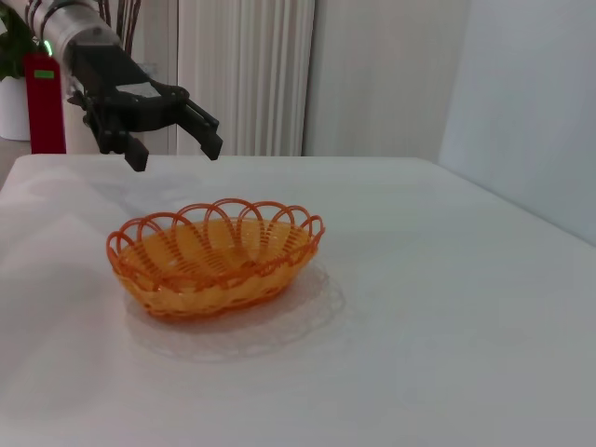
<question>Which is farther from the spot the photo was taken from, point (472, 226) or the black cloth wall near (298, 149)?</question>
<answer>Not in frame</answer>
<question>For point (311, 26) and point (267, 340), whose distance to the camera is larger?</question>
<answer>point (311, 26)</answer>
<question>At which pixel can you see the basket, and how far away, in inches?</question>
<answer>(215, 256), 18.0 inches</answer>
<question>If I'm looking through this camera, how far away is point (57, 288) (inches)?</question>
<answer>16.3</answer>
